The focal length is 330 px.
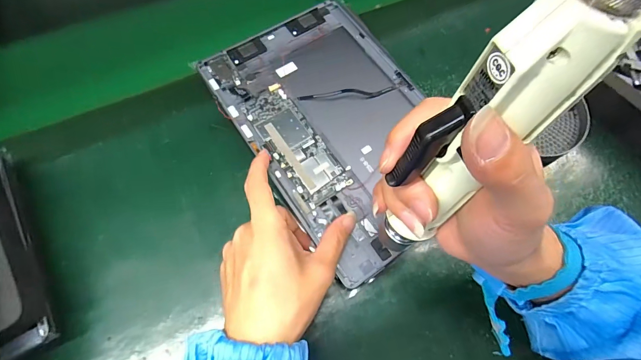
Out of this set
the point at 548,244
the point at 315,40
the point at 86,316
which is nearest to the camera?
the point at 548,244

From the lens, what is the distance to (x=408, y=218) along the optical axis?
17.8 centimetres

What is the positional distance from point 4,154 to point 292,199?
25.0cm

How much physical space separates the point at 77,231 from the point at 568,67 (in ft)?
1.145

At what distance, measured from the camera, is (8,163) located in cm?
28.8

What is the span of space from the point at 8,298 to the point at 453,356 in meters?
0.324

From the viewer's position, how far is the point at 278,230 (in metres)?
0.229

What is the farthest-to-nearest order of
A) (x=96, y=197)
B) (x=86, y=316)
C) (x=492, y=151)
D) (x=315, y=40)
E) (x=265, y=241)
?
(x=315, y=40)
(x=96, y=197)
(x=86, y=316)
(x=265, y=241)
(x=492, y=151)

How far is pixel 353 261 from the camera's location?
0.867ft

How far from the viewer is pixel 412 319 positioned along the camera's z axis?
27.9 cm

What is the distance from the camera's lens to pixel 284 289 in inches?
8.59

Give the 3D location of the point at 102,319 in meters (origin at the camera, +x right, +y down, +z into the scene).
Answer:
(-0.174, 0.111, 0.271)

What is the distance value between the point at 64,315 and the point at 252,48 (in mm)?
284

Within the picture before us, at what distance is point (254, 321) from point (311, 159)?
0.141 meters

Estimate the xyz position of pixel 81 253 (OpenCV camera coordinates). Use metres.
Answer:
(-0.200, 0.061, 0.283)

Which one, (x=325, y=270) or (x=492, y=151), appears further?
(x=325, y=270)

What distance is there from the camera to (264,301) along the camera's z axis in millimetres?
215

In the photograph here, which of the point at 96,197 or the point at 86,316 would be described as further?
the point at 96,197

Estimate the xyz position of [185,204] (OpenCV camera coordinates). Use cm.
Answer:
(-12.5, 2.2, 31.0)

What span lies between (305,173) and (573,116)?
11.21 inches

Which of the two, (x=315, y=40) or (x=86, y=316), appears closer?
(x=86, y=316)

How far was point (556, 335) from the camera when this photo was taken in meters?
0.207

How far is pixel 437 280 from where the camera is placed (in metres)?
0.289
